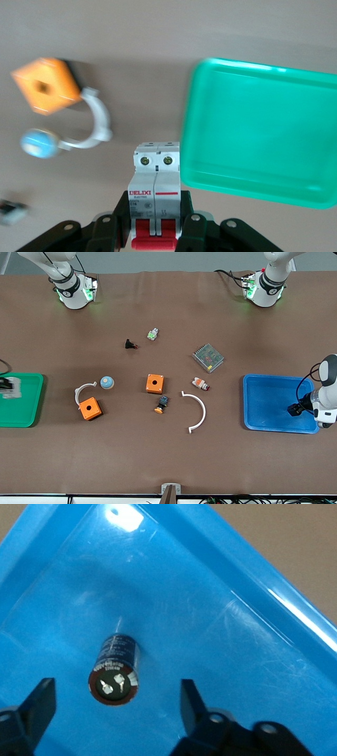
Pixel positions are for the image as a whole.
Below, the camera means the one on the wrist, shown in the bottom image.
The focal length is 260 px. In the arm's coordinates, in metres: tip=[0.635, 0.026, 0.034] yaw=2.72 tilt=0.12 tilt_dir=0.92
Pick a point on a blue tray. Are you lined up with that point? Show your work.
Blue tray: pixel (18, 571)
Spot straight below the gripper: (117, 697)
Error right in the image ≈ -0.065 m
Error up in the image ≈ 0.081 m
Image right, in the arm's axes = (cos(yaw), sin(yaw)) = (cos(2.72), sin(2.72)) = (-0.912, 0.409)
Image up, in the arm's axes = (-sin(yaw), cos(yaw)) = (-0.409, -0.912)
Move = error right · image right + error up · image up = -0.065 · (-0.912, 0.409) + 0.081 · (-0.409, -0.912) = (0.026, -0.100) m
New position = tip + move = (0.635, 0.026) + (0.026, -0.100) = (0.661, -0.074) m
Length of the move = √(0.026² + (-0.100)²) = 0.103 m
Lined up (within 0.02 m)? 0.103 ≥ 0.02, so no
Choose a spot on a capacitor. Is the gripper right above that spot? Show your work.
Capacitor: pixel (116, 667)
Spot straight below the gripper: (117, 697)
Error right in the image ≈ 0.002 m
Error up in the image ≈ 0.025 m
Image right, in the arm's axes = (cos(yaw), sin(yaw)) = (cos(2.72), sin(2.72)) = (-0.912, 0.409)
Image up, in the arm's axes = (-sin(yaw), cos(yaw)) = (-0.409, -0.912)
Move = error right · image right + error up · image up = 0.002 · (-0.912, 0.409) + 0.025 · (-0.409, -0.912) = (-0.012, -0.022) m
New position = tip + move = (0.635, 0.026) + (-0.012, -0.022) = (0.623, 0.004) m
Length of the move = √((-0.012)² + (-0.022)²) = 0.025 m
Lined up (within 0.02 m)? 0.025 ≥ 0.02, so no
